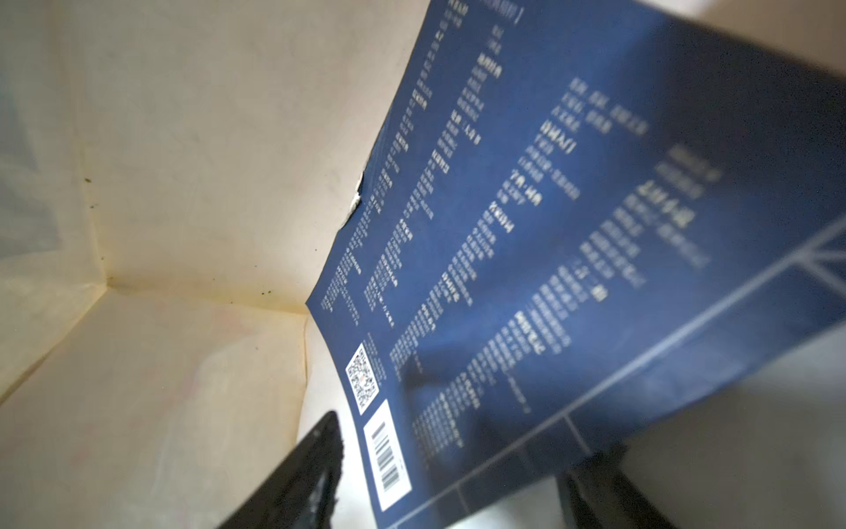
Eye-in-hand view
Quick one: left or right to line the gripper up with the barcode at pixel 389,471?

left

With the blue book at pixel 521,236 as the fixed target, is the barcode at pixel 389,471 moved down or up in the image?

up

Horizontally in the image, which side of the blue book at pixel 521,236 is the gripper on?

left

